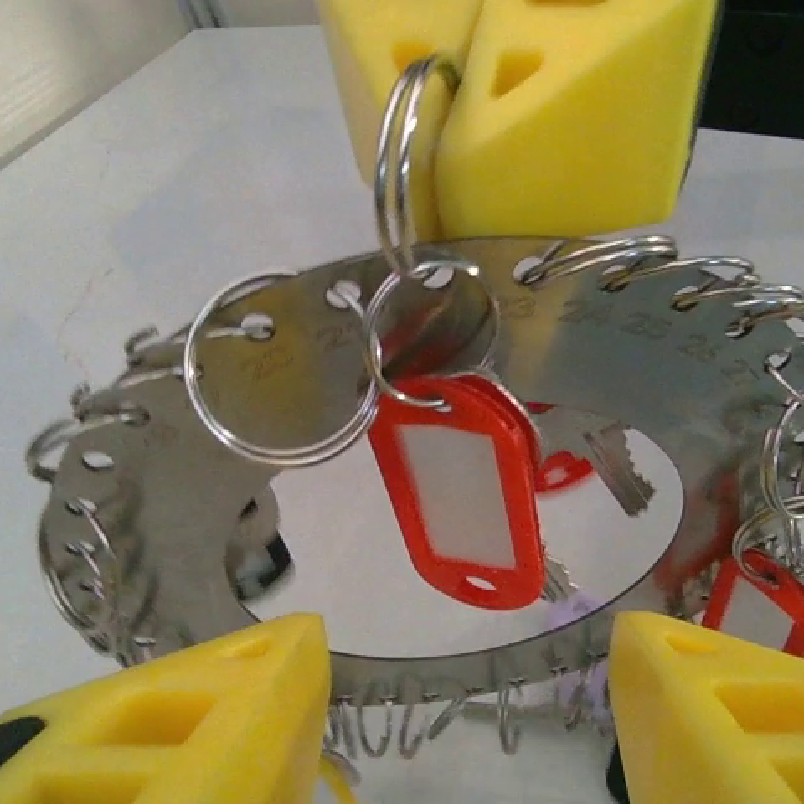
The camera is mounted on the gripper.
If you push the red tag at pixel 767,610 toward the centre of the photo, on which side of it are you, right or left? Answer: right
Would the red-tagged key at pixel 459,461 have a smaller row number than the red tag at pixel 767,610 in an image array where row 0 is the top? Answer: yes
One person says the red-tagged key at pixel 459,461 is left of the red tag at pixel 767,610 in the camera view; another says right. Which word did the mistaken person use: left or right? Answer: right
